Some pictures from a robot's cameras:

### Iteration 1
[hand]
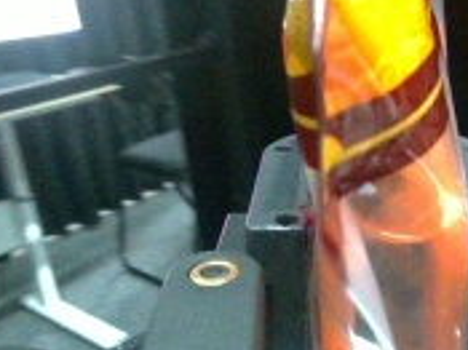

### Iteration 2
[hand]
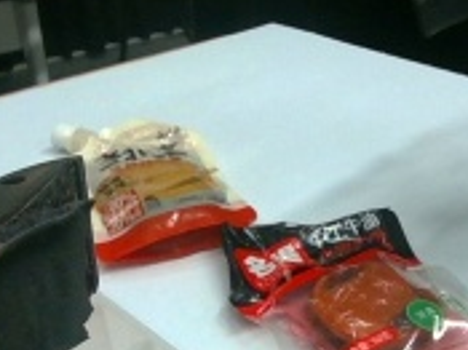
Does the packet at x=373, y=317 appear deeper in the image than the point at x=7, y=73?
nope
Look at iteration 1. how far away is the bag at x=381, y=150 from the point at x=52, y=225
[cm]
around 252.3 cm
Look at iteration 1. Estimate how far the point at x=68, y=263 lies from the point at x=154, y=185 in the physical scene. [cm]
around 66.7 cm
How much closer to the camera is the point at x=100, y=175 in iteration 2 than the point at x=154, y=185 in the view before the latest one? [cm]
245.6 cm
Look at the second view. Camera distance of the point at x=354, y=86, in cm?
around 56.1 cm
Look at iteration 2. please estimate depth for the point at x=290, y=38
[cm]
around 70.2 cm
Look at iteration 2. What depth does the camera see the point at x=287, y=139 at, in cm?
around 46.0 cm
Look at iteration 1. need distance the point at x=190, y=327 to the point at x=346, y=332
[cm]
around 2.2 cm
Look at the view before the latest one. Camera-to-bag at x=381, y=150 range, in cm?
around 7.0 cm
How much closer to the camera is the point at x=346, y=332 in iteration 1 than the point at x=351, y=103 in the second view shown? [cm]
45.4 cm
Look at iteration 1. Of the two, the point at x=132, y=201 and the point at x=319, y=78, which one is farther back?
the point at x=132, y=201
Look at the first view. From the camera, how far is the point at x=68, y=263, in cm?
around 229.0 cm
